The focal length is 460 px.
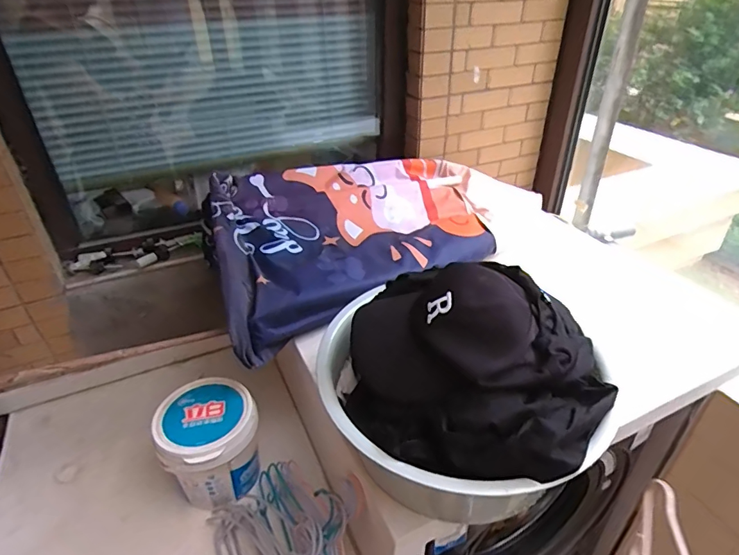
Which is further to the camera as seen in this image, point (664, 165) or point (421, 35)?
point (664, 165)

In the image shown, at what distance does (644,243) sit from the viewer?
1.77 meters

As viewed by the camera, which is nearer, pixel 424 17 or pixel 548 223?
pixel 424 17

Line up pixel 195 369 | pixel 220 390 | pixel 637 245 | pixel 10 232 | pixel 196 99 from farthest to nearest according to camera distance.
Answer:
1. pixel 637 245
2. pixel 196 99
3. pixel 195 369
4. pixel 10 232
5. pixel 220 390

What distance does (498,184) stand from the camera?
1.24 meters

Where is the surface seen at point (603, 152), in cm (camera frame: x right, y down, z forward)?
(65.1, -34.7, 127.9)

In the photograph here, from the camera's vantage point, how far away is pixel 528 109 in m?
1.25

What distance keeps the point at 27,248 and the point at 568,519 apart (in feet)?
4.66

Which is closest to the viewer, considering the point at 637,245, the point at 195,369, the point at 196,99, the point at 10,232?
the point at 10,232

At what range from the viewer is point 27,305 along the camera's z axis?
1.05 metres

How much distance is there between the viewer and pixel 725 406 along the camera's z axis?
3.104 ft

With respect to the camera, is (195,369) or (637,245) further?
(637,245)

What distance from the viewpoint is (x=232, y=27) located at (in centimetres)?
209.4

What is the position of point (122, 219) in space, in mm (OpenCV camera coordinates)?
(-709, -167, 1323)

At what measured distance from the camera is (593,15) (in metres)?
1.10

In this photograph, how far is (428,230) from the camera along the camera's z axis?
1.03 meters

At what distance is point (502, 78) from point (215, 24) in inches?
58.22

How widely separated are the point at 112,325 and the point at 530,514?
1170mm

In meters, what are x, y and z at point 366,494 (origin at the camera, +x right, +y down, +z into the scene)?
(-0.004, 0.302, 0.643)

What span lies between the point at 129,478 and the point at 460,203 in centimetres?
95.4

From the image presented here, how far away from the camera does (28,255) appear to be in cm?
100.7

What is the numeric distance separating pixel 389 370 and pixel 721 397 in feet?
2.61

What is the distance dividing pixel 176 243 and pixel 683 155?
2.02 metres
